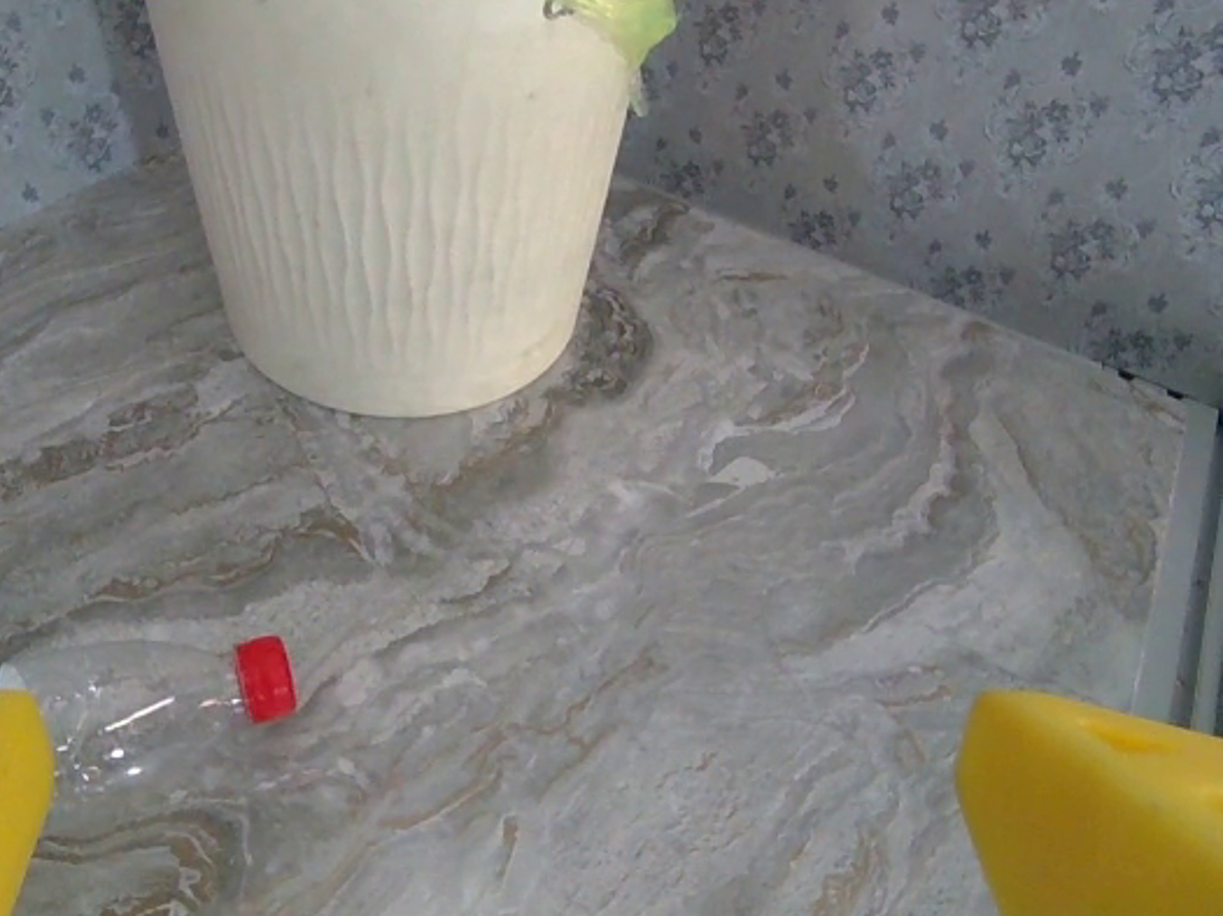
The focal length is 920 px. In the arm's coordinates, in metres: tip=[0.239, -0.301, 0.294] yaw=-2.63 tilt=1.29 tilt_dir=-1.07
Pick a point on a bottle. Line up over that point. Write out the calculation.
Bottle: pixel (143, 712)
Spot straight below the gripper: below the image
Gap right in the image ≈ -0.137 m
Gap up in the image ≈ 0.150 m
Image right, in the arm's axes = (cos(yaw), sin(yaw)) = (cos(-2.63), sin(-2.63)) = (-0.872, -0.490)
Image up, in the arm's axes = (-sin(yaw), cos(yaw)) = (0.490, -0.872)
Move = gap right × image right + gap up × image up = -0.137 × (-0.872, -0.490) + 0.150 × (0.490, -0.872) = (0.193, -0.064) m
Goal = tip + move = (0.239, -0.301) + (0.193, -0.064) = (0.432, -0.365) m
Distance to move = √(0.193² + (-0.064)²) = 0.203 m
Lined up before moving (within 0.02 m)? 0.203 ≥ 0.02, so no
